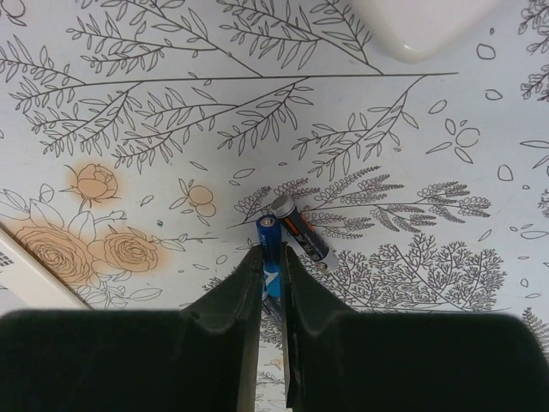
which one closer to camera, the spot at pixel (509,275) or the spot at pixel (96,157)? Answer in a sentence. The spot at pixel (96,157) is closest.
What's the z-distance of the spot at pixel (194,246) from the camera? A rough figure will do. Answer in a sentence. It's 16 cm away.
Is the spot at pixel (38,116) more in the foreground than the spot at pixel (451,39)? No
What's the depth of the spot at pixel (333,303) in this frame? A rough figure will do. Tell me briefly. 8 cm, roughly.
